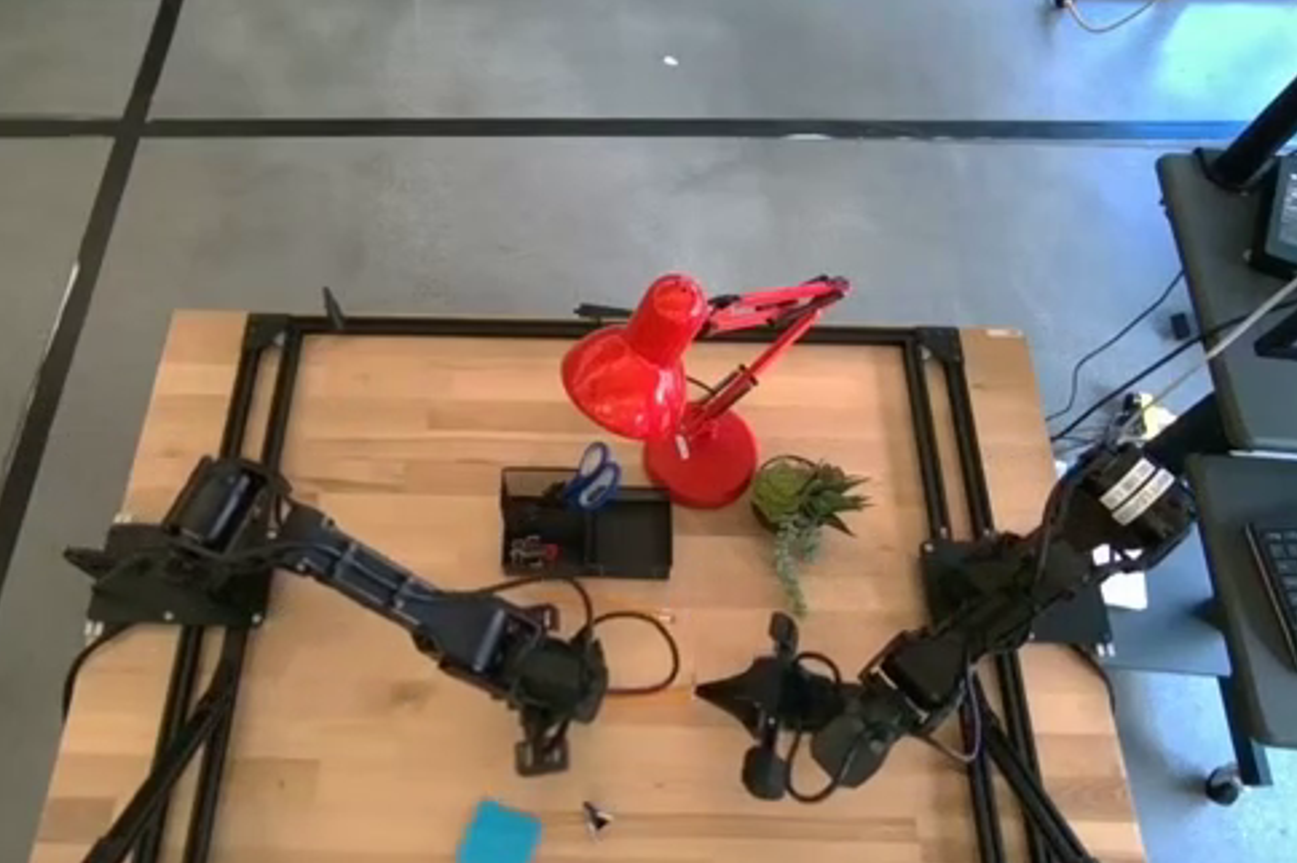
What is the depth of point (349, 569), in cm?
70.3
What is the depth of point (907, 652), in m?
0.80
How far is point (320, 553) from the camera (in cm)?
68.5
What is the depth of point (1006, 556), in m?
0.88
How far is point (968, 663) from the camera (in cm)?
76.5
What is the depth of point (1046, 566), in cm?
68.1
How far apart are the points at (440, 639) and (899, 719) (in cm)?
42.8
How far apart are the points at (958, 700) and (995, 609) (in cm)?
12.4
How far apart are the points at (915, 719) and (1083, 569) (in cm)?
21.2
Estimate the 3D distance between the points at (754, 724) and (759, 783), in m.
0.06
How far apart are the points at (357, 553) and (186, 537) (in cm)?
13.5
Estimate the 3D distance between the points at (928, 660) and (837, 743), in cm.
11.7
